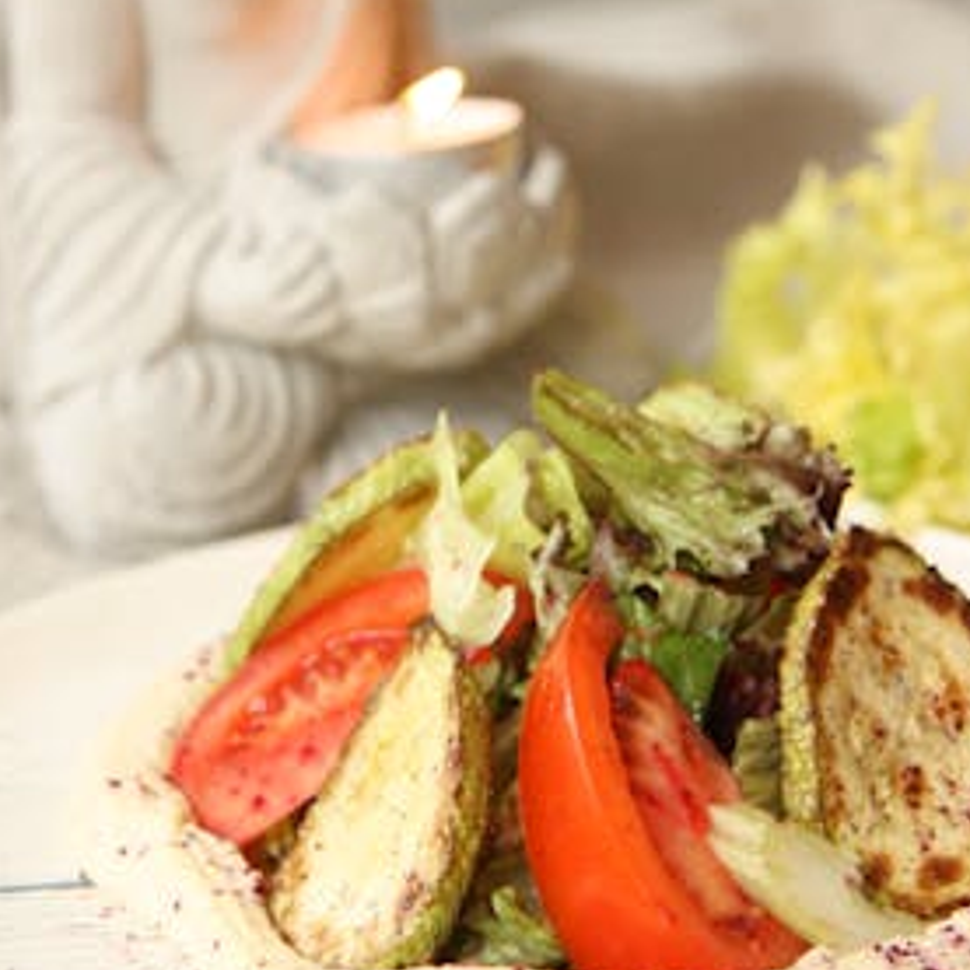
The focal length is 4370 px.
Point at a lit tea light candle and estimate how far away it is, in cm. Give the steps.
Location: (414, 138)
Edge pixels: (288, 152), (520, 124)
Apparent size = √((520 − 288)² + (152 − 124)²) = 234 px
Real size ≈ 4.3 cm
Distance = focal length × real size / apparent size = 4370 × 4.3 / 234 = 80.3 cm
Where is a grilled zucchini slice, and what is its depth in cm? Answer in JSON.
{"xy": [912, 733], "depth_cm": 65.8}
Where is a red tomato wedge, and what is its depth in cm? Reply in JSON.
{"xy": [632, 821], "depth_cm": 62.6}
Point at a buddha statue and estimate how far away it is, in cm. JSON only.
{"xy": [218, 61], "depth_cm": 83.5}
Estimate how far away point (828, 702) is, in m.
0.648
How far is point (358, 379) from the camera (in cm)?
84.1
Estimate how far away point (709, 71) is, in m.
1.043
